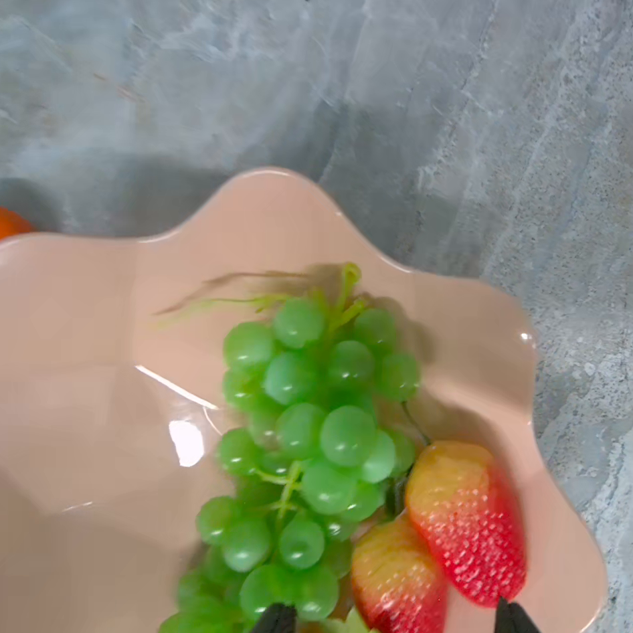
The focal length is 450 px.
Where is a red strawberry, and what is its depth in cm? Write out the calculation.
Pixel: (463, 506)
Edges: (429, 548), (514, 494)
Size in the image = sqrt((514 - 429)**2 + (548 - 494)**2) = 101 px
Physical size ~ 3.7 cm
Depth = focal length * physical size / size in the image = 450 * 3.7 / 101 = 16.5 cm
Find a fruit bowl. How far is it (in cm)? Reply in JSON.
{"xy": [17, 542], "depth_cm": 17.8}
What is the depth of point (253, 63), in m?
0.228
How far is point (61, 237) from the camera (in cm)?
15.6
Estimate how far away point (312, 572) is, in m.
0.174
